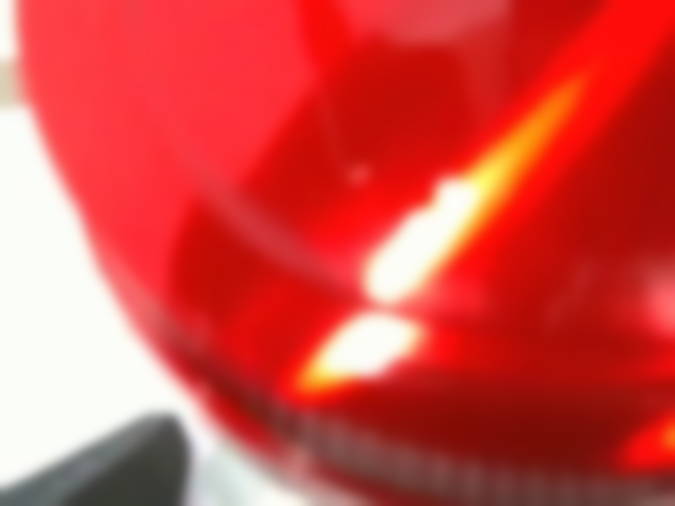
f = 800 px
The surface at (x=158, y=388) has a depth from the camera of 16 cm.
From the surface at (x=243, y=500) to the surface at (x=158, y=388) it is 3 cm.
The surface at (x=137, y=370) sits 16 cm from the camera.
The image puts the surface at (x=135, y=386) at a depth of 16 cm.
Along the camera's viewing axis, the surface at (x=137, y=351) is 17 cm out.
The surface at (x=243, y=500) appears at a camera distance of 15 cm.
